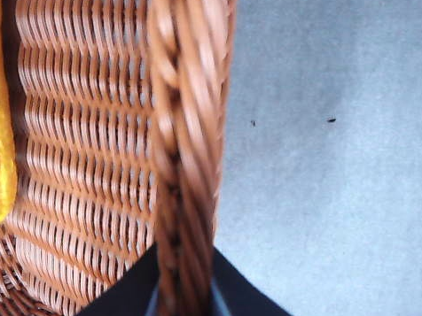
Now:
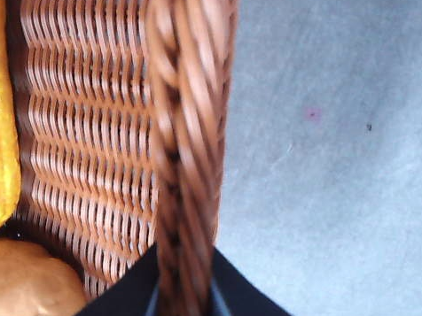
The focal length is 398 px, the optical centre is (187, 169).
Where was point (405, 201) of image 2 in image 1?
[297, 185]
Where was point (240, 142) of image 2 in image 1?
hidden
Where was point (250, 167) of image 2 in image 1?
hidden
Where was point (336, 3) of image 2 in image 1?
hidden
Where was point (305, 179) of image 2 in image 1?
hidden
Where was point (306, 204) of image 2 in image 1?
hidden
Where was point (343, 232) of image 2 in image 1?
[249, 223]
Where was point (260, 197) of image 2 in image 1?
hidden
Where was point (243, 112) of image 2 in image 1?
hidden
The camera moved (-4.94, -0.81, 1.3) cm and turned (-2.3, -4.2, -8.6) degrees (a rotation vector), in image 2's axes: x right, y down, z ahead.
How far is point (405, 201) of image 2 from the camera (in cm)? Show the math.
Match in image 1: (297, 185)
Lens distortion: small
Corrected for the turn = (297, 185) rotated by (2.3, 4.2, 8.6) degrees = (326, 188)
Disparity in x = 326 - 405 = -79 px
Pixels from centre = 326 - 187 = 139 px
Depth = (focal length * move right - pixels from centre * move ahead) / disparity = (398 * (-4.94) - 139 * 1.3) / (-79) = (-1966.12 - 180.7) / (-79) = -2146.82 / (-79) = 27.2 cm
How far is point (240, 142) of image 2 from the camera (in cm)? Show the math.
Match in image 1: hidden, so can't triangulate
Estimated depth ≈ 30.0 cm
